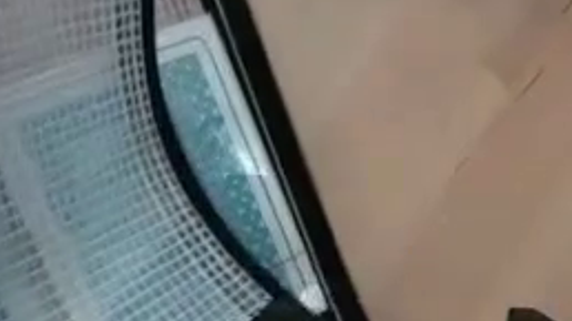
Please verify whether the lens is less than 30cm from point x=364, y=29.
1. No 2. Yes
=> 2
Please verify whether the lens is less than 9cm from point x=196, y=107.
1. Yes 2. No
=> 2
Please verify whether the lens is less than 30cm from point x=29, y=268.
1. No 2. Yes
=> 2
Please verify whether the lens is less than 17cm from point x=273, y=63.
1. No 2. Yes
=> 1
Please verify whether the lens is less than 17cm from point x=338, y=133.
1. Yes 2. No
=> 2
Please verify whether the lens is less than 40cm from point x=464, y=52.
1. Yes 2. No
=> 1
Point x=253, y=63 closer than 10cm to the lens?
1. No 2. Yes
=> 1
Could you tell me how far apart point x=273, y=63 and point x=196, y=107 really are?
1. 1.8cm 2. 2.8cm 3. 4.4cm 4. 6.8cm
=> 2
